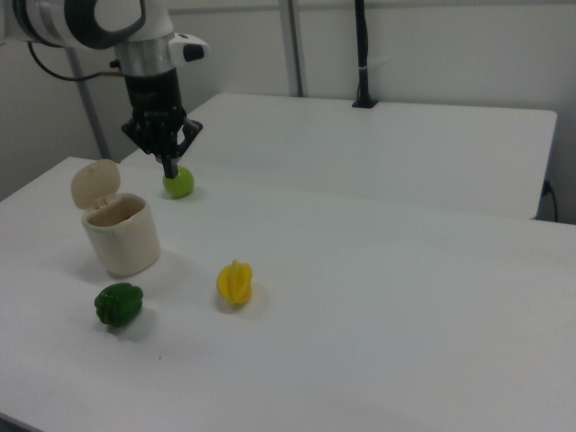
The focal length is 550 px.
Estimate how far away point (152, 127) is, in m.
0.833
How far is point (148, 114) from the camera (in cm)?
82.9
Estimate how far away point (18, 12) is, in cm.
67.4
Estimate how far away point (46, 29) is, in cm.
66.5
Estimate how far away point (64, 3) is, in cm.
62.9
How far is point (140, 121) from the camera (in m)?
0.838
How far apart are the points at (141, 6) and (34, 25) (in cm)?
13.2
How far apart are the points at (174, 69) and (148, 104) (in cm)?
6.8
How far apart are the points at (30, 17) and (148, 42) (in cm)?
14.6
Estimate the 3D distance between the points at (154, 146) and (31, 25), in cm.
24.5
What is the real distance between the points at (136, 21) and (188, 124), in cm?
18.2
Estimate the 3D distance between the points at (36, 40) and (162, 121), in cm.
19.7
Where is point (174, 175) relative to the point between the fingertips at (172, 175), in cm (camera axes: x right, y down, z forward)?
0.5, 0.1, -0.9
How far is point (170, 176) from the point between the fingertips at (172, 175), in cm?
1.2
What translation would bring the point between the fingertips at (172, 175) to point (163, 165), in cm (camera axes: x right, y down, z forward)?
-1.0, -1.6, -2.1
